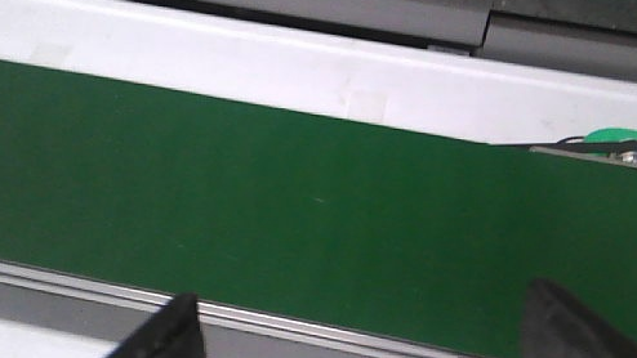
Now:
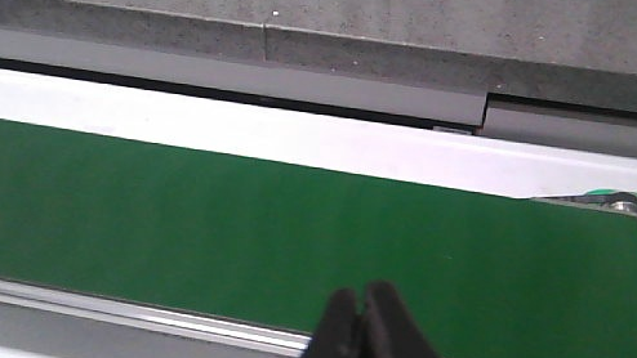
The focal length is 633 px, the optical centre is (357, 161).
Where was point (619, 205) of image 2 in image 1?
[629, 156]
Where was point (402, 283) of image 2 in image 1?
[386, 255]
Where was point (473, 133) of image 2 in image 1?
[472, 54]
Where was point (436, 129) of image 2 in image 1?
[430, 49]
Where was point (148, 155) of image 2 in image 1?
[101, 93]
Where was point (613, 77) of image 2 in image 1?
out of view
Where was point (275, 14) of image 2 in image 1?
out of view
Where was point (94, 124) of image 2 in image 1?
[47, 40]
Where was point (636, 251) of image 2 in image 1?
out of view
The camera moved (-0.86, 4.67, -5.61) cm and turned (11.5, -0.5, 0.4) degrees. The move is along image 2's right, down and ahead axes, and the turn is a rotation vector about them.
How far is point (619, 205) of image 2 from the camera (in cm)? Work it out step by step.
Match in image 1: (629, 156)
Lens distortion: small
Corrected for the turn = (629, 156) rotated by (-11.5, 0.5, -0.4) degrees = (641, 283)
Parallax in y = 283 - 205 = 78 px
Pixels from centre = 283 - 161 = 122 px
Depth = (focal length * move down - pixels from centre * move ahead) / parallax = (633 * 4.67 - 122 * (-5.61)) / 78 = (2956.11 - (-684.42)) / 78 = 3640.53 / 78 = 46.7 cm
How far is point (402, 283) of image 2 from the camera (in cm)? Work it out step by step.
Match in image 1: (386, 255)
Lens distortion: small
Corrected for the turn = (386, 255) rotated by (-11.5, 0.5, -0.4) degrees = (394, 391)
Parallax in y = 391 - 283 = 108 px
Pixels from centre = 391 - 161 = 230 px
Depth = (focal length * move down - pixels from centre * move ahead) / parallax = (633 * 4.67 - 230 * (-5.61)) / 108 = (2956.11 - (-1290.3)) / 108 = 4246.41 / 108 = 39.3 cm
